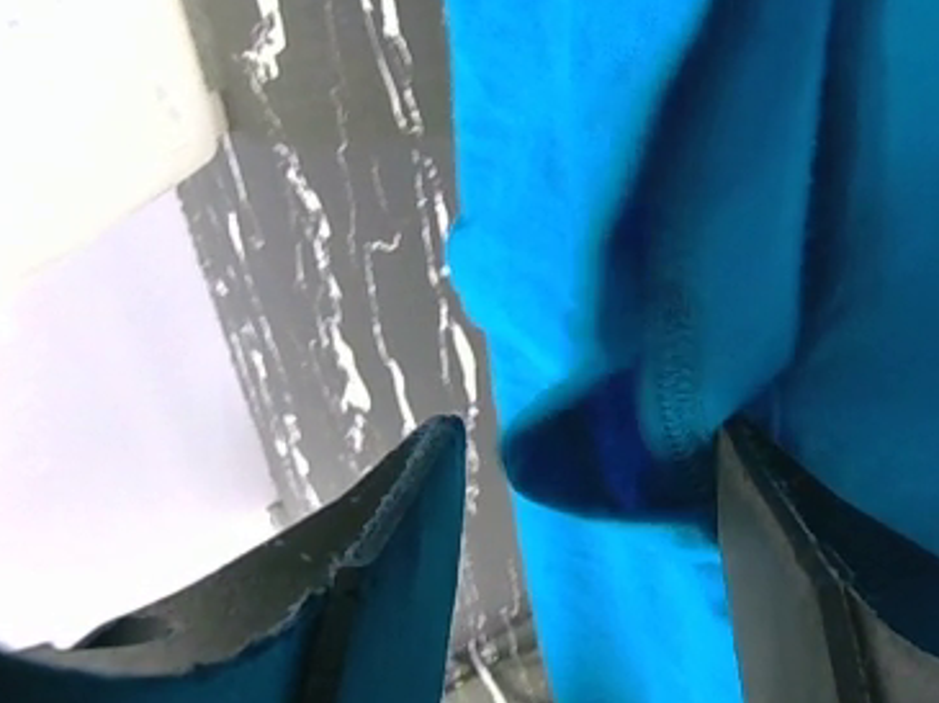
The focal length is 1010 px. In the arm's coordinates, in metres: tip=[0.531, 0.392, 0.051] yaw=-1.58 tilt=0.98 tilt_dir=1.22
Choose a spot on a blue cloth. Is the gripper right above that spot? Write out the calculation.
Blue cloth: at (935, 27)
Spot straight below the gripper: (622, 411)
Gap right in the image ≈ 0.027 m
Gap up in the image ≈ 0.062 m
Image right, in the arm's axes = (cos(yaw), sin(yaw)) = (cos(-1.58), sin(-1.58)) = (-0.009, -1.000)
Image up, in the arm's axes = (-sin(yaw), cos(yaw)) = (1.000, -0.009)
Move = gap right · image right + gap up · image up = 0.027 · (-0.009, -1.000) + 0.062 · (1.000, -0.009) = (0.062, -0.028) m
Target = tip + move = (0.531, 0.392) + (0.062, -0.028) = (0.593, 0.364) m
Distance to move = √(0.062² + (-0.028)²) = 0.068 m
Lined up (within 0.02 m)? 0.068 ≥ 0.02, so no
